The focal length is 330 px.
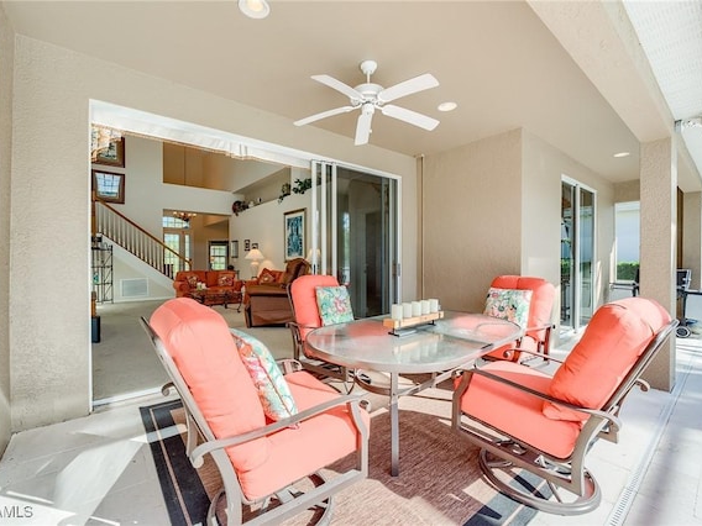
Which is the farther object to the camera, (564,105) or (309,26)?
(564,105)

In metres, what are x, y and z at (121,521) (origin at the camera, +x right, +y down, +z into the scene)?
(-1.03, 1.16, 1.44)

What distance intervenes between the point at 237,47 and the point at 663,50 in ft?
9.65

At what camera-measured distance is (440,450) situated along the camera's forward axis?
2022 mm

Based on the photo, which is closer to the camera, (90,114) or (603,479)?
(603,479)

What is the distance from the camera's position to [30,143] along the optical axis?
7.24 ft

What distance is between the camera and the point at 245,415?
3.73 ft

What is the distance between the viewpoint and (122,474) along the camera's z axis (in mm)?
1750

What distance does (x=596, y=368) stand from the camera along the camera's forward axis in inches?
53.8

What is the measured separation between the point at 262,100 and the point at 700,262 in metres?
7.70

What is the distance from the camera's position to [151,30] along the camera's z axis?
2.17 m

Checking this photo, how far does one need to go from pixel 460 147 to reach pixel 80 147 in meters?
4.03

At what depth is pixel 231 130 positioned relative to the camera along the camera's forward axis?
3.14m

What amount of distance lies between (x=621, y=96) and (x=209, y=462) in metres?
3.73

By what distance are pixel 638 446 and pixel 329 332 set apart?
2.07m

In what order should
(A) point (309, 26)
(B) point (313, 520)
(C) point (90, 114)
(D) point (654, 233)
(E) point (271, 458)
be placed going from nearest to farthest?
(E) point (271, 458) < (B) point (313, 520) < (A) point (309, 26) < (C) point (90, 114) < (D) point (654, 233)

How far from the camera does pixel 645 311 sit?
4.75 feet

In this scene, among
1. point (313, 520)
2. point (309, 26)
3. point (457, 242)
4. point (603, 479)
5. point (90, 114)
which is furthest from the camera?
point (457, 242)

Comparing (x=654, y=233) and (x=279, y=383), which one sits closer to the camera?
(x=279, y=383)

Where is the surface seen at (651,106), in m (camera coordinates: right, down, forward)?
(2.30, -1.20, 2.58)

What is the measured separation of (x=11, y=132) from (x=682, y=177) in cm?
789

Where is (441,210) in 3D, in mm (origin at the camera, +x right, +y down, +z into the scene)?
(1255, -732, 4615)

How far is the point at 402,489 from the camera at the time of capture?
1668 millimetres
